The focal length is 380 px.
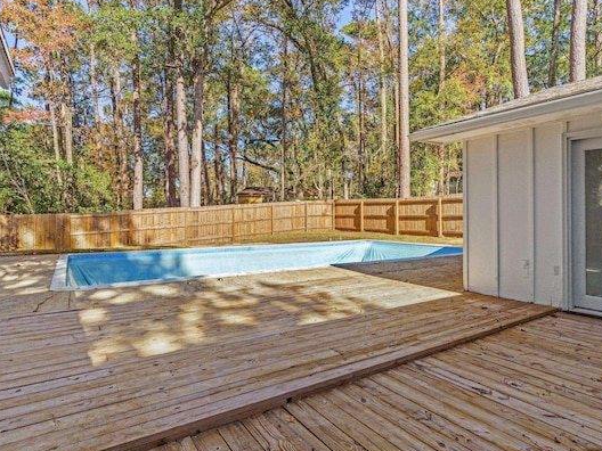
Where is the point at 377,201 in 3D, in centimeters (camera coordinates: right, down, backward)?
(275, -88, -1374)

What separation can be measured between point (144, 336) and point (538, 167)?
13.0 feet

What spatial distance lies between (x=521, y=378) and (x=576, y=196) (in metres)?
2.23

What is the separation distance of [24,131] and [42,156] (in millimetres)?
942

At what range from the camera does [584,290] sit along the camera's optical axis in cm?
369

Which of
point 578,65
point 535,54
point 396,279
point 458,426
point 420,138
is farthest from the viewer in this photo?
point 535,54

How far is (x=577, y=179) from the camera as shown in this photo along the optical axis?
3.65 meters

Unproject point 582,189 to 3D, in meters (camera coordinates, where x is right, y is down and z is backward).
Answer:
(2.62, -0.33, -3.63)

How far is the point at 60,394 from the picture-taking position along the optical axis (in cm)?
201

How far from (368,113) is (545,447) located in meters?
22.9

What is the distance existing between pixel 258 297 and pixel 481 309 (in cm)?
228

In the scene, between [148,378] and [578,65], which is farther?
[578,65]

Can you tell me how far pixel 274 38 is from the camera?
1968cm

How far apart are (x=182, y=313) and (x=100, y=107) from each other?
943 inches

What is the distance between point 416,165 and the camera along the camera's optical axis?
1912 centimetres

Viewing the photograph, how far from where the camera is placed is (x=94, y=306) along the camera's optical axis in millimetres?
3741

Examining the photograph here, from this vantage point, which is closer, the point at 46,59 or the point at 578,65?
the point at 578,65

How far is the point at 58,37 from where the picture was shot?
12.3 m

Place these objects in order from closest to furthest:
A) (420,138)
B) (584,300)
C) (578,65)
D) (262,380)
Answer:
(262,380), (584,300), (420,138), (578,65)

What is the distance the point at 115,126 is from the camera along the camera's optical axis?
768 inches

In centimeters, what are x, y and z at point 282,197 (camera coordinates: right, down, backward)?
(-92, -135, -1844)

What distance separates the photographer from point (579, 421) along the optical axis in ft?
6.02

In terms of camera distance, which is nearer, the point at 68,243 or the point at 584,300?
the point at 584,300
